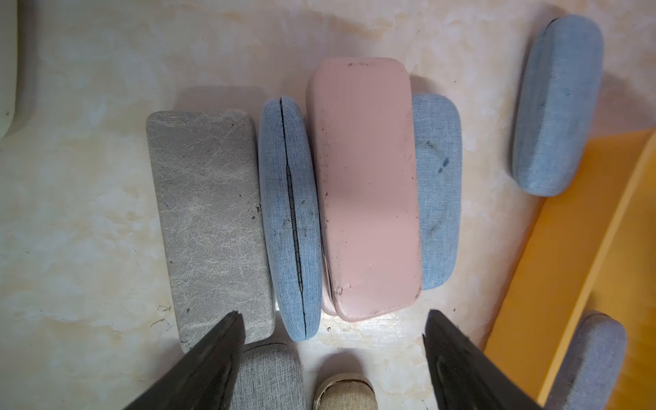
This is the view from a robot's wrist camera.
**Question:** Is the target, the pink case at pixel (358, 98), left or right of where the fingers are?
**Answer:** Right.

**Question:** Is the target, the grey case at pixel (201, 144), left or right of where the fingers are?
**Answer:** Left.

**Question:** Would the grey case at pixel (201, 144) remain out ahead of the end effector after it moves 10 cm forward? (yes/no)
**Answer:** No.

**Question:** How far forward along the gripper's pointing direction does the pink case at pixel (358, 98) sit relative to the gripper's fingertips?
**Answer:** 8.7 cm.

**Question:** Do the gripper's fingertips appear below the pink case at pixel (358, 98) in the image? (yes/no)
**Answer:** Yes.

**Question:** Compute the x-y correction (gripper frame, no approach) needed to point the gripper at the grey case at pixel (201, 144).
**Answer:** 8.2 cm to the left, then 5.1 cm up.

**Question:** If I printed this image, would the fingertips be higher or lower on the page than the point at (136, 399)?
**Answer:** Higher.

